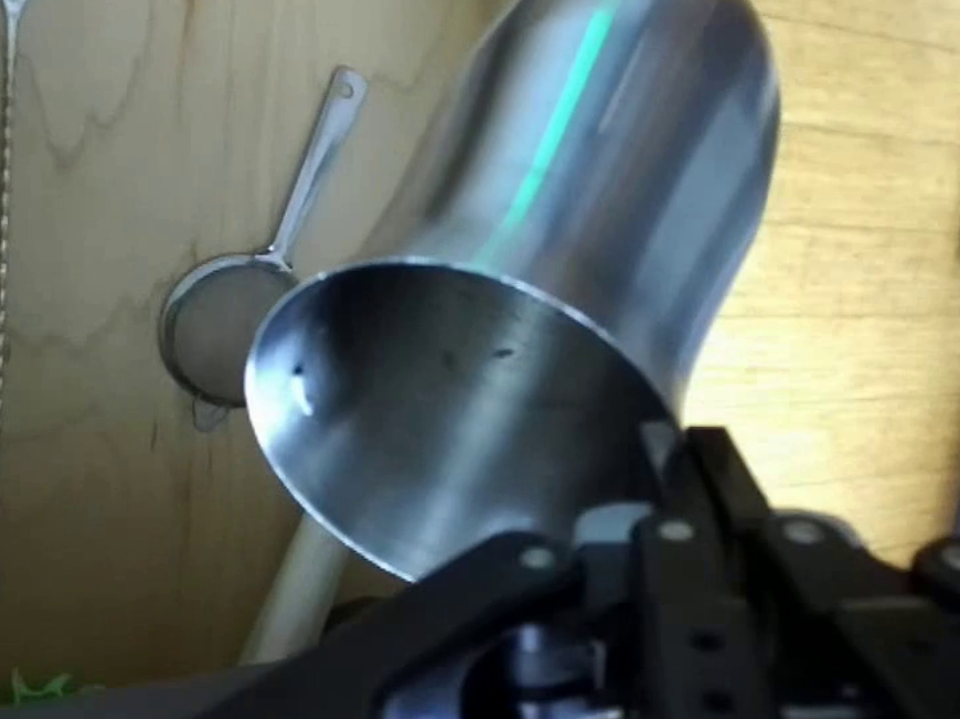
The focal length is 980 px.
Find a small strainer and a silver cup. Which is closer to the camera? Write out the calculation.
Small strainer: at (226, 294), depth ≈ 47.1 cm
Silver cup: at (469, 363), depth ≈ 20.1 cm
Compare the depths: 20.1 < 47.1
Answer: silver cup
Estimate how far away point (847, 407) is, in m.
1.508
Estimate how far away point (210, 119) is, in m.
0.447
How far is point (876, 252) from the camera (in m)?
1.449
